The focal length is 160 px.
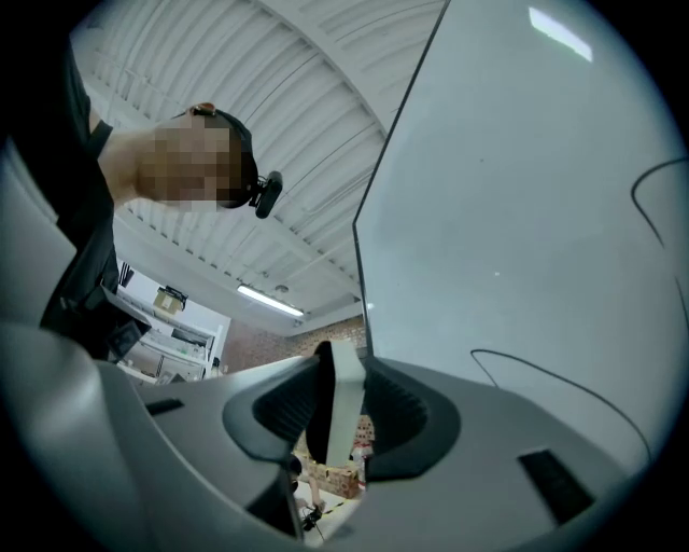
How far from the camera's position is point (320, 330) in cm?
327.7

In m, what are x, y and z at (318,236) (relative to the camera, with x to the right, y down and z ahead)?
(-0.296, -0.481, 2.045)

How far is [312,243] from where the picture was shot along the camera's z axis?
2129 mm

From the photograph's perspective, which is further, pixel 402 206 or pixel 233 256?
pixel 233 256

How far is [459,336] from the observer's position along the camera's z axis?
0.381ft

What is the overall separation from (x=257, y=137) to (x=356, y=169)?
0.974 meters

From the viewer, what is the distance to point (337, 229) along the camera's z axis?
1.966m

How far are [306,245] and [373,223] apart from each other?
1.837 metres

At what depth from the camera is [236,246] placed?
2.073 meters

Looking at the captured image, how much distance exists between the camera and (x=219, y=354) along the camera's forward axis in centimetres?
559.9

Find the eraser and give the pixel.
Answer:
(341,402)

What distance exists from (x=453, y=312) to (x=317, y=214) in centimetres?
184.9

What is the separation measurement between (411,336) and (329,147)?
162.6cm

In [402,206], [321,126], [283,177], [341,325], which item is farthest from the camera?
[341,325]

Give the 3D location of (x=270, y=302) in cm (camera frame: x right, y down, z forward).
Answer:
(-110.3, 44.2, 241.6)

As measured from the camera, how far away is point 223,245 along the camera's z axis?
6.670 ft

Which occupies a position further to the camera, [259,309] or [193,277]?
[259,309]

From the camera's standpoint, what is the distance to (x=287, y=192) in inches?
61.40
